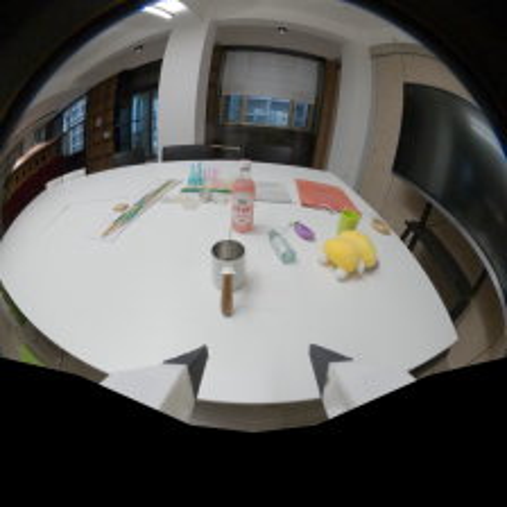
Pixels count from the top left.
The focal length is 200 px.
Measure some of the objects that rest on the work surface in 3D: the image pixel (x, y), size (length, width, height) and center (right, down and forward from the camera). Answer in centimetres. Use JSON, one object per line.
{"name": "metal cup with wooden handle", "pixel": [227, 286], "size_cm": [5.0, 2.1, 9.2], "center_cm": [-4.7, 7.7, 36.4]}

